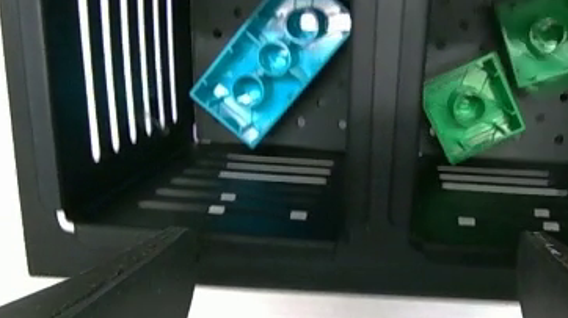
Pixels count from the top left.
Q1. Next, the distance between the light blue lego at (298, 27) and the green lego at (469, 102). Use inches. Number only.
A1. 2.8

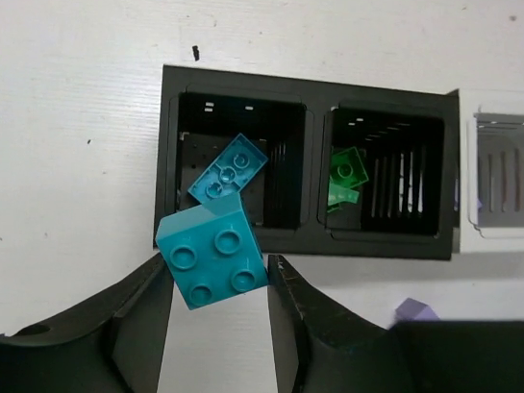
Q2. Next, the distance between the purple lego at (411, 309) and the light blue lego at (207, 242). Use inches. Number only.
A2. 11.8

